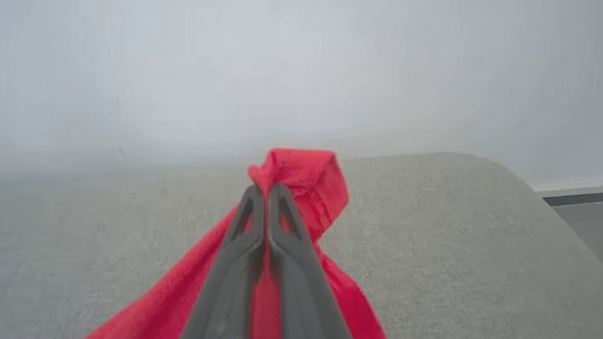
The surface at 374,39 and the surface at 60,311 sit about 437 mm from each other.
The surface at 360,65 appears at a camera distance of 440 mm.
Between the surface at 325,27 and the surface at 295,105, the distance is 113 mm.
The surface at 295,105 sits deeper in the scene than the surface at 60,311, by 284 mm.
Of the pair the surface at 75,336 and the surface at 374,39, the one farther out is the surface at 374,39.
The surface at 325,27 sits 403 mm from the camera.
The surface at 397,176 has a depth from the camera of 330 mm.
